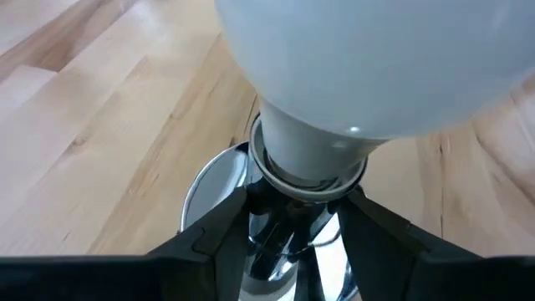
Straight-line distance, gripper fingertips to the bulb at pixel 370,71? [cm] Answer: 7.2 centimetres
